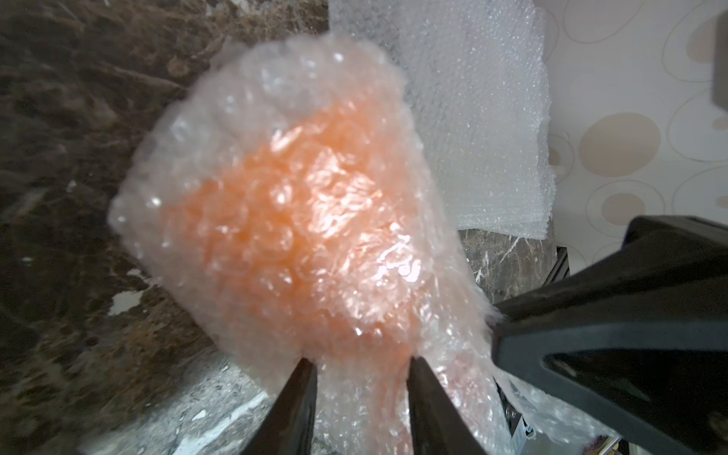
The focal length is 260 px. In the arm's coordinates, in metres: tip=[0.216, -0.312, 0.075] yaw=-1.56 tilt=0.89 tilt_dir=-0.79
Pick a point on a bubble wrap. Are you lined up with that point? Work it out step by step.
Bubble wrap: pixel (466, 48)
Spot straight below the gripper: (287, 333)
Error right in the picture ≈ 0.190 m
Error up in the picture ≈ 0.248 m
Picture right, in the arm's axes = (cos(yaw), sin(yaw)) = (cos(-1.56), sin(-1.56)) = (0.011, -1.000)
Picture up, in the arm's axes = (-sin(yaw), cos(yaw)) = (1.000, 0.011)
Move = error right · picture right + error up · picture up = 0.190 · (0.011, -1.000) + 0.248 · (1.000, 0.011) = (0.250, -0.187) m
New position = tip + move = (0.216, -0.312) + (0.250, -0.187) = (0.466, -0.499) m
Length of the move = √(0.250² + (-0.187)²) = 0.312 m
Lined up (within 0.02 m)? 0.312 ≥ 0.02, so no
